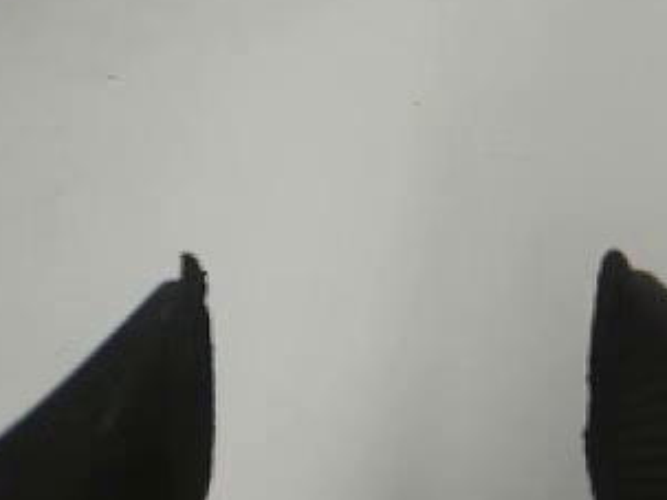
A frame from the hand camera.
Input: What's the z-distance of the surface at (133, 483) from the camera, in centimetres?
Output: Around 9.3 cm
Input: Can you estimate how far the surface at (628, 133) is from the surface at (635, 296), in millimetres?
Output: Around 296 mm
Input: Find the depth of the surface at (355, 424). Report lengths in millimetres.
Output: Around 348 mm
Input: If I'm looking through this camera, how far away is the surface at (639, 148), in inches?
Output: Around 15.3 in
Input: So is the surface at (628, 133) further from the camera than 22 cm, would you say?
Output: Yes
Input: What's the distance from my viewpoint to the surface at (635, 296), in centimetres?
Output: Around 11.0 cm
